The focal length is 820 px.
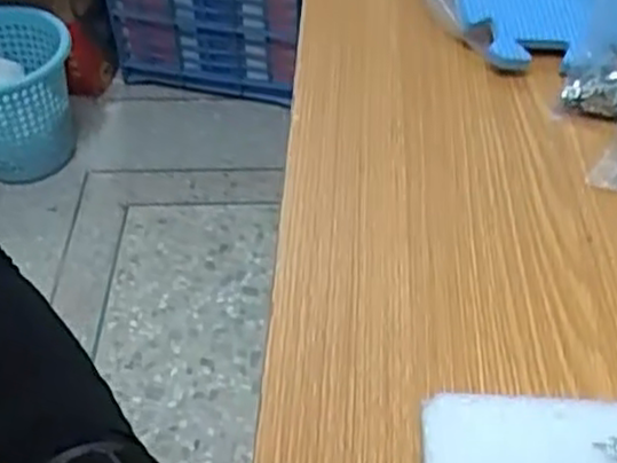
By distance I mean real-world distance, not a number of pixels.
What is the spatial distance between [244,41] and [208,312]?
2.253 ft

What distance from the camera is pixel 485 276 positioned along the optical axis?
0.41m

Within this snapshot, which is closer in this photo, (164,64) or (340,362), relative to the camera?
(340,362)

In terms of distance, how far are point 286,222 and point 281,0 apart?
141.0 cm

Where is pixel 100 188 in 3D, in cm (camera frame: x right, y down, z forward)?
(-41.6, -8.6, 164.2)

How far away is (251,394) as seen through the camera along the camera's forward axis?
1.26 m

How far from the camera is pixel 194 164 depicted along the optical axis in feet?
5.85

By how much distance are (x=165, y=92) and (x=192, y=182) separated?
1.249ft

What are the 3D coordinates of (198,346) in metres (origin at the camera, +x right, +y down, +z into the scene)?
(-0.178, 0.186, 1.334)

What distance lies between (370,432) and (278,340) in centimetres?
6.2

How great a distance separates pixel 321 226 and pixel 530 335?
12.2 cm

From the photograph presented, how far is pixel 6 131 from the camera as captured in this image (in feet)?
5.39

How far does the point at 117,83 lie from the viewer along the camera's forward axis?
6.375 feet

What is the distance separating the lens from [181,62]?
1.89 metres

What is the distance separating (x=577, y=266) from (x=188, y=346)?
1.00 meters

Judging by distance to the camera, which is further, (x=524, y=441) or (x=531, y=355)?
(x=531, y=355)

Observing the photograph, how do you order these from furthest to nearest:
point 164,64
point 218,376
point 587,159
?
1. point 164,64
2. point 218,376
3. point 587,159

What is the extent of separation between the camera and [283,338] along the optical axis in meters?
0.38

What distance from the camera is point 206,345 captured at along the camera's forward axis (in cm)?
133.3

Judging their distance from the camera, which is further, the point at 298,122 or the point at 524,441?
the point at 298,122

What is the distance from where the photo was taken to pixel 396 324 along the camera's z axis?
1.268 feet

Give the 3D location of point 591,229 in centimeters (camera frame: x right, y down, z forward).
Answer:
(14.9, -0.1, 42.9)

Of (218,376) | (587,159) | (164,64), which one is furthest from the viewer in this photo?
(164,64)
